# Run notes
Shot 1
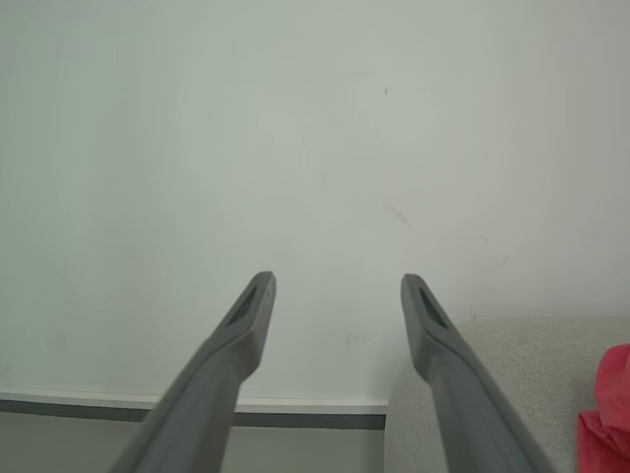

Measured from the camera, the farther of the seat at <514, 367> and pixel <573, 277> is pixel <573, 277>.
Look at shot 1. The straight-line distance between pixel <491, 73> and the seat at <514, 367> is 34 cm.
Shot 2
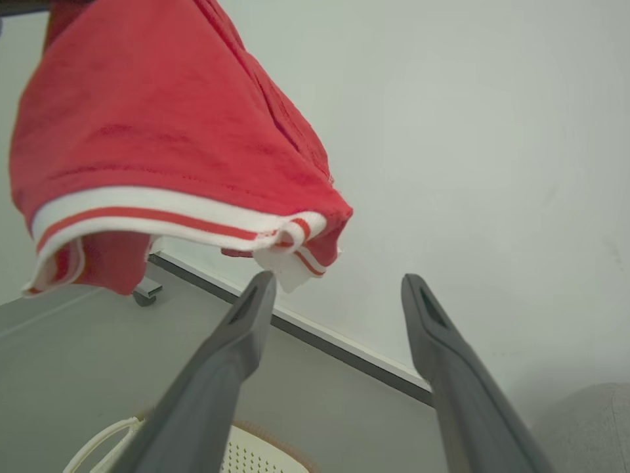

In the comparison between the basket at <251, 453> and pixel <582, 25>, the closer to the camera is pixel <582, 25>.
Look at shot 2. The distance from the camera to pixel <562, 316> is 46 cm.
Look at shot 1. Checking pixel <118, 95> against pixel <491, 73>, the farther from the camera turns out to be pixel <118, 95>.
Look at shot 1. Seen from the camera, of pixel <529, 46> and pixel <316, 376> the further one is pixel <316, 376>.
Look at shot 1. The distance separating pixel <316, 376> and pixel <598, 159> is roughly 56 cm.
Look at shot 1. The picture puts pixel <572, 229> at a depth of 43 cm.
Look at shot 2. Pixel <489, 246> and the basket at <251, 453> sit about 48 cm from each other.
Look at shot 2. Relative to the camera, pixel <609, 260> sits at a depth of 40 cm.
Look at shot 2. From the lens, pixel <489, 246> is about 49 cm away.
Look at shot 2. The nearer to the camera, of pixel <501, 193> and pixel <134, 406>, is pixel <501, 193>.
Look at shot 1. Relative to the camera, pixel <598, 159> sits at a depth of 40 cm.
